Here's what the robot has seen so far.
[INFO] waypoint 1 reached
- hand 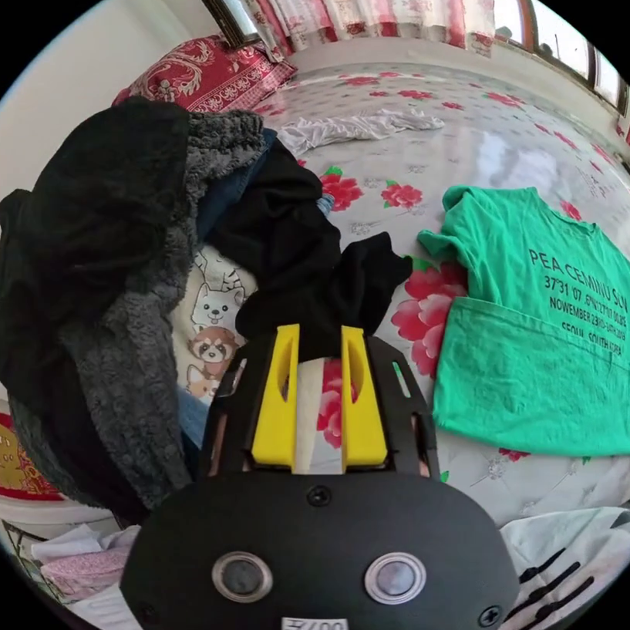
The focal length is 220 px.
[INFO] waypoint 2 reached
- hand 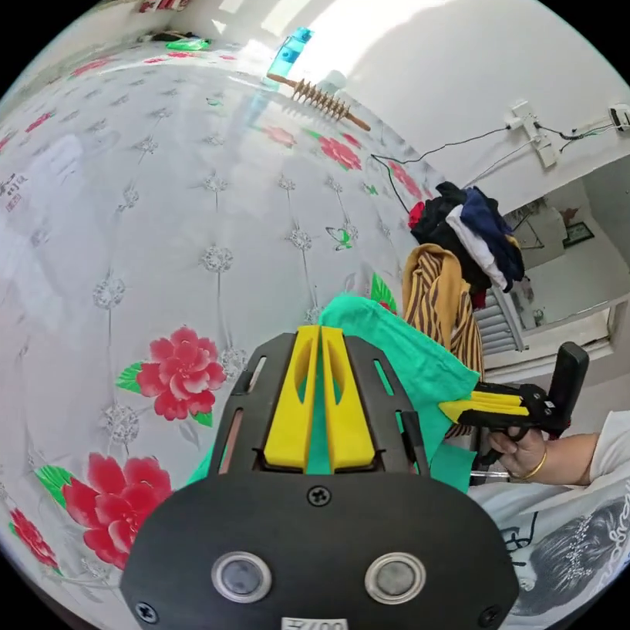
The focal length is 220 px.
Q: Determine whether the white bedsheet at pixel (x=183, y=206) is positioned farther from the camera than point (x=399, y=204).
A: no
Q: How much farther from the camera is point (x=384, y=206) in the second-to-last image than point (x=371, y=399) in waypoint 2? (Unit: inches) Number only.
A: 12.0
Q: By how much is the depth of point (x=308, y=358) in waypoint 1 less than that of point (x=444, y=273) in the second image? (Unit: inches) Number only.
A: 3.7
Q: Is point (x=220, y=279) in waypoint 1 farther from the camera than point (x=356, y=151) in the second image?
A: no
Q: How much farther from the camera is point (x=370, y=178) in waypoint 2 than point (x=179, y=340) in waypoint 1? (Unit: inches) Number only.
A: 10.2
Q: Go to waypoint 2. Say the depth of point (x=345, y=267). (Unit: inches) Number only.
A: 12.3
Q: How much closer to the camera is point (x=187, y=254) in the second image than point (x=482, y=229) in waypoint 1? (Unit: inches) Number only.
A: 3.3
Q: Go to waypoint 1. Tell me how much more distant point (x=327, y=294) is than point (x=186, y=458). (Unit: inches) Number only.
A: 4.5
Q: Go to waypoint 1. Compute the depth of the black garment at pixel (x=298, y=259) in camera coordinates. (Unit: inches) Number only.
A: 10.4
